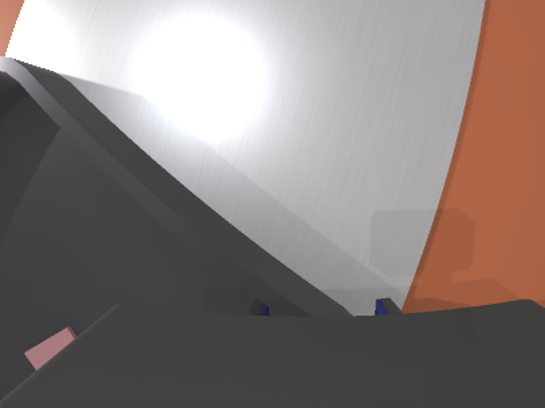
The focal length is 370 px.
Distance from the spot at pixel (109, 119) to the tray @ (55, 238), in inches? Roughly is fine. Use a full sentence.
The actual distance between the tray @ (55, 238) and the spot at pixel (109, 119) is close to 3 in.
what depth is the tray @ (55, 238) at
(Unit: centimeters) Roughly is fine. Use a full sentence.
The estimated depth of the tray @ (55, 238) from the camera is 17 cm.
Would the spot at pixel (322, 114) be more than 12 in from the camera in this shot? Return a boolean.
False
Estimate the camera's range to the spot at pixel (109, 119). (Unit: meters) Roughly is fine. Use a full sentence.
The distance from the camera to the spot at pixel (109, 119) is 0.17 m.
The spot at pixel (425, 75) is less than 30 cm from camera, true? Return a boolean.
True
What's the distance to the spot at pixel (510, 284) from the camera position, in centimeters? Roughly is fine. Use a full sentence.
The spot at pixel (510, 284) is at a depth of 16 cm.
